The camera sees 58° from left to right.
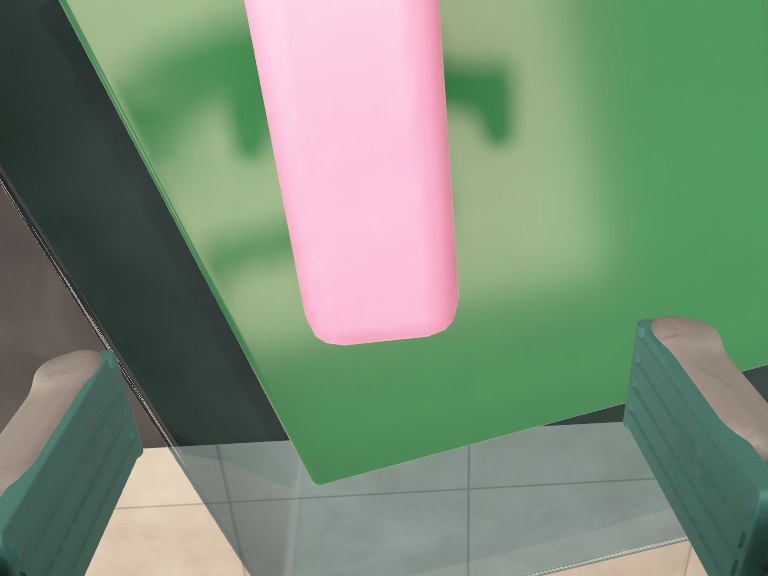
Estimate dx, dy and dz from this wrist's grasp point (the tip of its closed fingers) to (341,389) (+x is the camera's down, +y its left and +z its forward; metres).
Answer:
(0.018, 0.014, 0.113)

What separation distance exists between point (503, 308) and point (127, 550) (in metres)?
1.358

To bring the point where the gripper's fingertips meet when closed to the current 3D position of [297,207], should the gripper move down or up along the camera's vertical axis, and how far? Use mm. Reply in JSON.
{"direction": "up", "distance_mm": 35}

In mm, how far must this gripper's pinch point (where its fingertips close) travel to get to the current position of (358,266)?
25

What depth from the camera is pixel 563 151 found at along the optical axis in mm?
208

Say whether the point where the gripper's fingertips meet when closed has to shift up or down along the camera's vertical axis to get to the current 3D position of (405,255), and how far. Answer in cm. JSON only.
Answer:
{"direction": "up", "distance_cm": 2.5}

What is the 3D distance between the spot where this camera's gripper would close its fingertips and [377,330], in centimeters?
1.8

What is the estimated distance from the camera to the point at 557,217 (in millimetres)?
218

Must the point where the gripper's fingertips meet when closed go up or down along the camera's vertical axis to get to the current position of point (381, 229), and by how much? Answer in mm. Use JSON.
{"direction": "up", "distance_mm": 30}

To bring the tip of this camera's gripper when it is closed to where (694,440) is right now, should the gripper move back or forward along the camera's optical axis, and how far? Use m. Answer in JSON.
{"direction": "back", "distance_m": 0.027}

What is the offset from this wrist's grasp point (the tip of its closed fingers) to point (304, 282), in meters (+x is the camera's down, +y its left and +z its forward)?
(-0.020, 0.016, 0.013)

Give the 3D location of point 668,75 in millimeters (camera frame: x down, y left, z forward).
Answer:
(-60, -81, 198)

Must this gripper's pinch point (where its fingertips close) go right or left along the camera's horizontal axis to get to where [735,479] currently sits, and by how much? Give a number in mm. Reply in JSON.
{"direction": "right", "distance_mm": 49}

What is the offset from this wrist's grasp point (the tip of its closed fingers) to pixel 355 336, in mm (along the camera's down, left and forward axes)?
(-8, 5, 17)

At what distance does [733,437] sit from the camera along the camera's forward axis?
0.099 meters

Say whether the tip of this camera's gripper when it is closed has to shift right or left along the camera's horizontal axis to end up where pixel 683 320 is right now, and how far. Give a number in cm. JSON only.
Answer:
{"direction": "right", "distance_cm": 5.5}

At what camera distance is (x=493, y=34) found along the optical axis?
191 millimetres

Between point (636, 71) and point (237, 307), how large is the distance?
0.142 m

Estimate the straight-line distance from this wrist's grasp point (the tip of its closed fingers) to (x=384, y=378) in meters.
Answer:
0.112

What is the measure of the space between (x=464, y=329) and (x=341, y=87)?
5.02 inches
